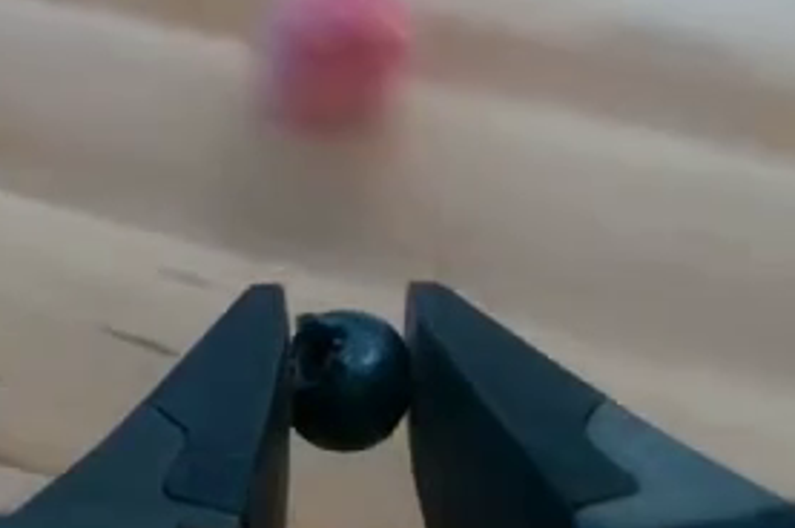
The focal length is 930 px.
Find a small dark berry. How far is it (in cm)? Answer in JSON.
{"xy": [340, 385], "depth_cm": 9.7}
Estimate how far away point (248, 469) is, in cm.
6.4
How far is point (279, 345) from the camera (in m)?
0.088
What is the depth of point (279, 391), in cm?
8.0
